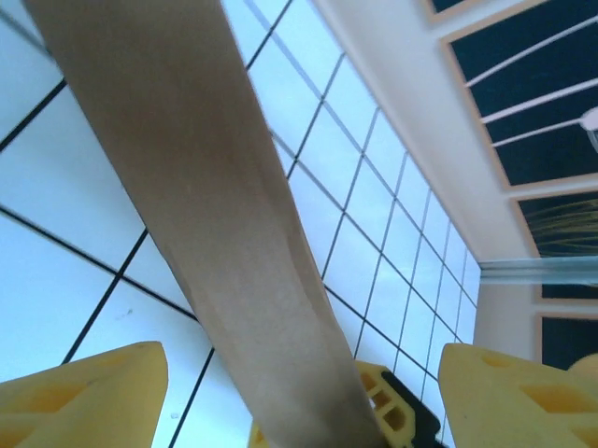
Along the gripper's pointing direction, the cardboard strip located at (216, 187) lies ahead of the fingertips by 4.5 cm.
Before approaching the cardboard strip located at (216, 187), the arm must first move 2.8 cm to the left and 3.0 cm up.
